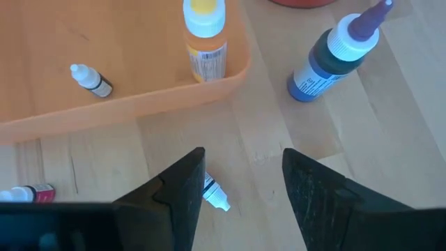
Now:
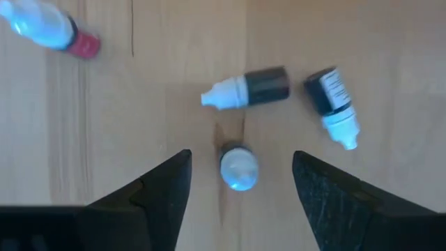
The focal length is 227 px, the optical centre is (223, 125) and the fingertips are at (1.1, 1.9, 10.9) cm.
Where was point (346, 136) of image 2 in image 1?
[220, 202]
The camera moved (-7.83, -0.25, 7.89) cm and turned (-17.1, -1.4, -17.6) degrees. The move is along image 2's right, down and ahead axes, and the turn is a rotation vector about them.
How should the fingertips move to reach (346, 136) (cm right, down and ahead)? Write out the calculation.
Same point in image 1: (220, 202)
Lens distortion: small
Corrected for the turn = (220, 202) rotated by (17.1, 1.4, 17.6) degrees = (214, 129)
Parallax in x = 214 - 346 = -132 px
Pixels from centre = 214 - 223 = -9 px
Depth = (focal length · move right - pixels from centre · move ahead) / parallax = (227 · (-7.83) - (-9) · 7.89) / (-132) = (-1777.41 - (-71.01)) / (-132) = -1706.4 / (-132) = 12.9 cm
Right of the camera = (x - centre x) · depth / focal length = (346 - 223) · 12.9 / 227 = 7.0 cm
Down from the camera = (y - centre y) · depth / focal length = (136 - 125) · 12.9 / 227 = 0.6 cm
From the fingertips = (right, down, depth) - fingertips = (7.0, 0.6, 12.9) - (1.1, 1.9, 10.9) = (5.9, -1.3, 2.0) cm
Between the fingers? no
